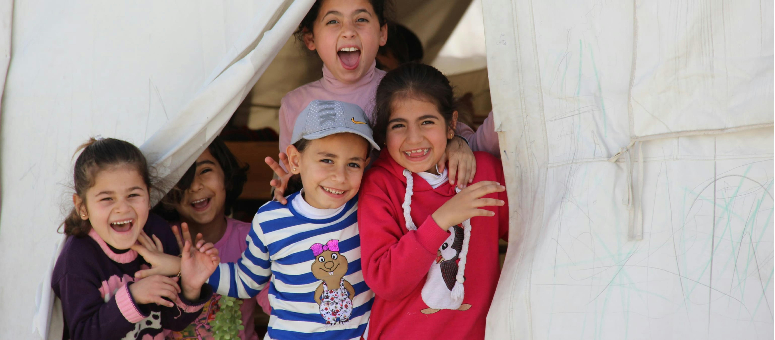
Q1. Estimate the distance from the camera to the white fabric loop near (631,189). In m, please. Number only.
A1. 1.46

Q2. Depth to the gray baseball cap, please. In m, please. Number only.
A2. 1.65

Q3. Say the depth of the surface at (22,38). In m, please. Number only.
A3. 2.01

Q4. how far away is the surface at (541,8) from the camera in this shot
In m, please. Number only.
A4. 1.61

